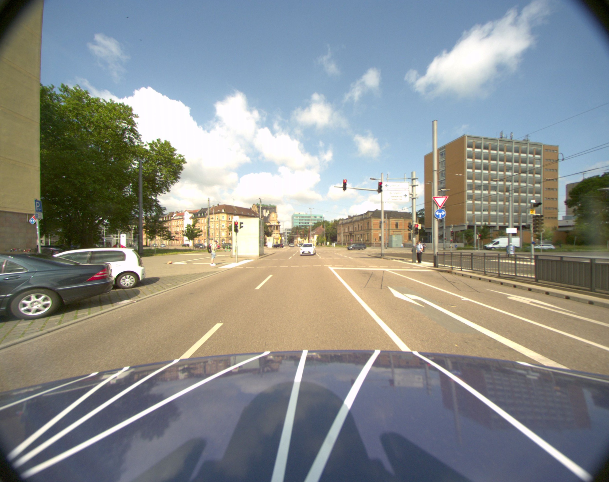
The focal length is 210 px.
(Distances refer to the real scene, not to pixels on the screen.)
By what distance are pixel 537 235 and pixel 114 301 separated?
9056cm

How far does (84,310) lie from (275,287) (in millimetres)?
5196

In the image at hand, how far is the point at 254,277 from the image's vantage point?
10295 millimetres

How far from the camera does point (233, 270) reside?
13182mm

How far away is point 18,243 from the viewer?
484 inches

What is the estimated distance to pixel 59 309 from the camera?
181 inches

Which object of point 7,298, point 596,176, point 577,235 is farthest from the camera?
point 577,235

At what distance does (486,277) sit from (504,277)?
94 cm

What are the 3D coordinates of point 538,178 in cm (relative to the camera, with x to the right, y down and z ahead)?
(8443, -2330, 7755)

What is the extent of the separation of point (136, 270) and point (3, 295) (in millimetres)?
4017

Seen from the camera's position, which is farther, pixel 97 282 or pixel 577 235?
pixel 577 235

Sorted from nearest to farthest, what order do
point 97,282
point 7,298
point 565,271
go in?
point 7,298, point 97,282, point 565,271

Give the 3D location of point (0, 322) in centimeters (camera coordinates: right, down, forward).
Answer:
(-583, 150, 408)

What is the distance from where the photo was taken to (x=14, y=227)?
39.7 ft

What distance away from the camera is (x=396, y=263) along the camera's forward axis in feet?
55.0

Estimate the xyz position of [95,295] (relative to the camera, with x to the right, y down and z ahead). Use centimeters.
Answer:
(-497, 122, 507)

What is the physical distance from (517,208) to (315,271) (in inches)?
3873

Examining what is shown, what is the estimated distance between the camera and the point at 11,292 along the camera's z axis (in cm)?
418

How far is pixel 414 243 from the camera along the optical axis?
65.1 metres

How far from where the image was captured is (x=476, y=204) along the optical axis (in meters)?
71.7

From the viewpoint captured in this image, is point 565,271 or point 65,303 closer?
point 65,303

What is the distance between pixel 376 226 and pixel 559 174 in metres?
71.7

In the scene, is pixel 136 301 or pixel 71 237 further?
pixel 71 237
